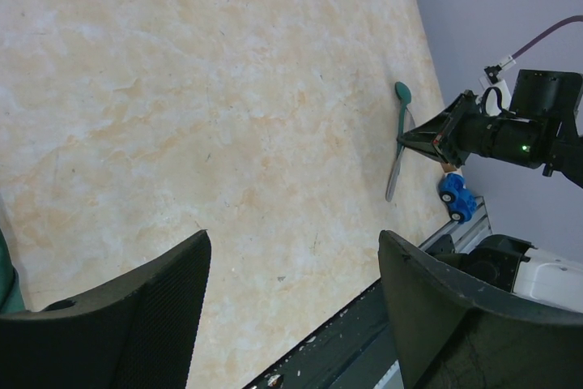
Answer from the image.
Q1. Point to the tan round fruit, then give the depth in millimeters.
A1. I can't tell, because I don't see any tan round fruit.

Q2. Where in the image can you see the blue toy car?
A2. column 457, row 197

